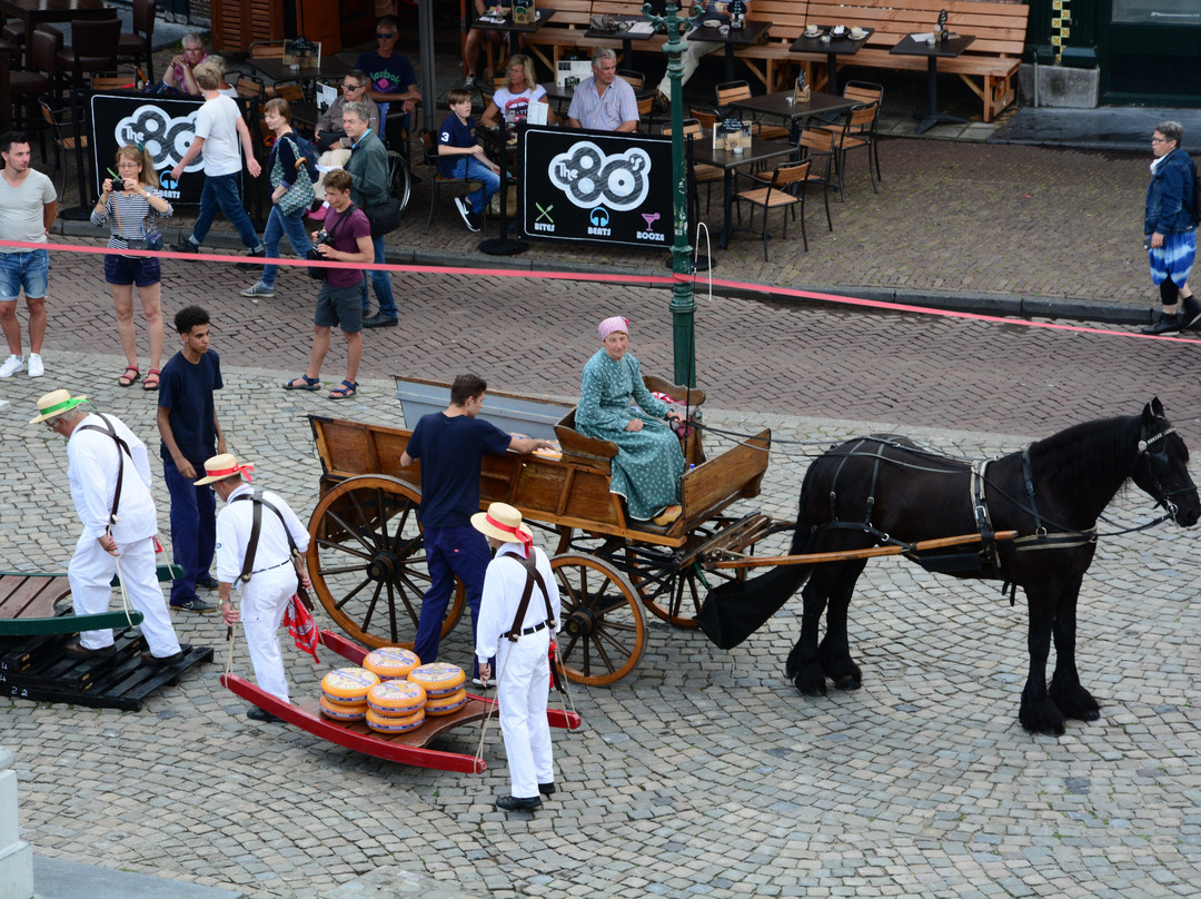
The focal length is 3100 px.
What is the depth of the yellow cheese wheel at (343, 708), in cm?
1606.2
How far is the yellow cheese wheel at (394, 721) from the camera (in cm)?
1587.5
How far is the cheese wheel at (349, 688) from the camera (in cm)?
1607.8
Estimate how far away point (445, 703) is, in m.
16.219
